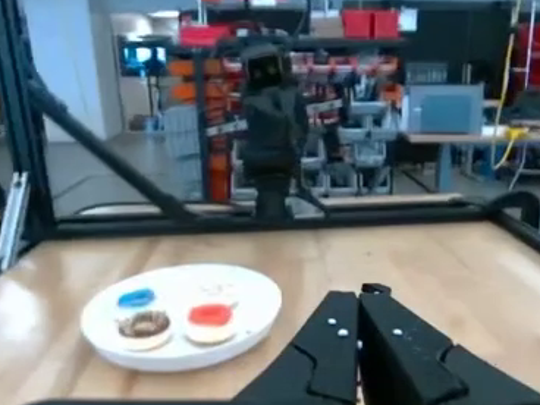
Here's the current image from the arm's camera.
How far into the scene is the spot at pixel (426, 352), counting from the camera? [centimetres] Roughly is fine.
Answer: The range from the camera to the spot at pixel (426, 352) is 7 cm.
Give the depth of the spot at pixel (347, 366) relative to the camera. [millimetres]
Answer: The spot at pixel (347, 366) sits 66 mm from the camera.
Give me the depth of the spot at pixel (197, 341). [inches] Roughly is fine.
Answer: The spot at pixel (197, 341) has a depth from the camera of 17 in.
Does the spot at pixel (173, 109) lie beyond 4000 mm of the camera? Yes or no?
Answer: no
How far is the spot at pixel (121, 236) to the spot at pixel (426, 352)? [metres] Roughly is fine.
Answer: As the crow flies, the spot at pixel (121, 236) to the spot at pixel (426, 352) is 0.74 m.
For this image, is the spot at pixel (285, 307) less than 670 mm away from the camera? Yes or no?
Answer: yes
